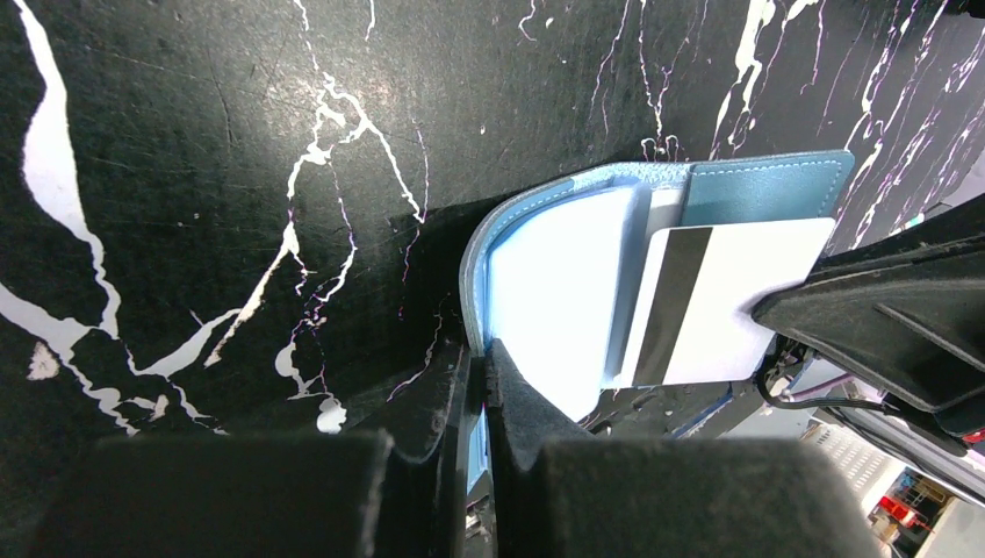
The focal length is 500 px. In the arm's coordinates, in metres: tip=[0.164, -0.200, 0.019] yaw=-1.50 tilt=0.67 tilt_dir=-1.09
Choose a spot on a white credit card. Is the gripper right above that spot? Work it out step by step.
White credit card: pixel (716, 266)
Where the gripper would land: (460, 329)
Offset right in the image: about 0.078 m
Offset up in the image: about 0.012 m
Image right, in the arm's axes = (cos(yaw), sin(yaw)) = (cos(-1.50), sin(-1.50)) = (0.071, -0.997)
Image up, in the arm's axes = (-sin(yaw), cos(yaw)) = (0.997, 0.071)
Move = offset right * image right + offset up * image up = 0.078 * (0.071, -0.997) + 0.012 * (0.997, 0.071) = (0.018, -0.077) m
Target = tip + move = (0.164, -0.200) + (0.018, -0.077) = (0.182, -0.277) m
Distance to move = sqrt(0.018^2 + (-0.077)^2) = 0.079 m
Lined up (within 0.02 m)? 0.079 >= 0.02, so no
